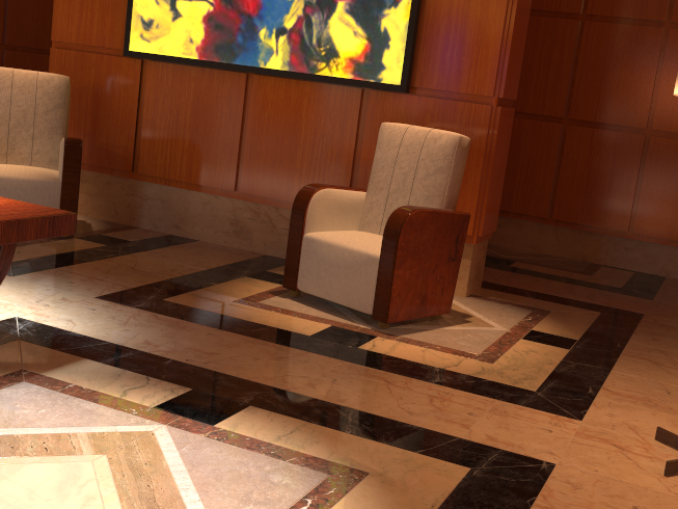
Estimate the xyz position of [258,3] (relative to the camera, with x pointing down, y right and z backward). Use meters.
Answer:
(-1.53, -0.50, -5.61)

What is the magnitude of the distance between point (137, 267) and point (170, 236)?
104cm

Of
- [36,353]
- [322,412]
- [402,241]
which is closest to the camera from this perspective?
[322,412]

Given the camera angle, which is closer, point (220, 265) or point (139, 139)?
point (220, 265)

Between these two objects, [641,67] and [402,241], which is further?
[641,67]

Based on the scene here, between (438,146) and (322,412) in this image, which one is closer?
(322,412)

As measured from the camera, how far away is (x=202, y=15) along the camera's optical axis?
5.78 meters

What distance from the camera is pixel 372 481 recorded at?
8.95 ft

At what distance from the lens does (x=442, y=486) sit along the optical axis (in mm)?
2755

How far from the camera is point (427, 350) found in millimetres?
4181

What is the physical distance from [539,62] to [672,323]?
8.65 ft

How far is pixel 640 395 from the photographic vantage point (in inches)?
154

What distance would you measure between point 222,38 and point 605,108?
3059mm

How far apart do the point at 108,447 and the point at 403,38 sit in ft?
10.7

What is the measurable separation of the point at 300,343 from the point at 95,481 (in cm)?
162

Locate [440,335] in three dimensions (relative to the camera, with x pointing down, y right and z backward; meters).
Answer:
(0.39, 0.50, -4.48)

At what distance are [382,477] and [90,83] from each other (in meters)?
4.34

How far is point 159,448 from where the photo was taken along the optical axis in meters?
2.78

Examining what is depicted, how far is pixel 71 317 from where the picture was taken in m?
4.00

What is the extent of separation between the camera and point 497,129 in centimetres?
520

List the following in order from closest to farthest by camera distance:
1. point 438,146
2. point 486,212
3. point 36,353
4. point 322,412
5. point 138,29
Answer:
point 322,412, point 36,353, point 438,146, point 486,212, point 138,29

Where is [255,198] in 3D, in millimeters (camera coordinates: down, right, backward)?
(-355, -529, -5872)

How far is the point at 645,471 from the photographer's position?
3.07 m
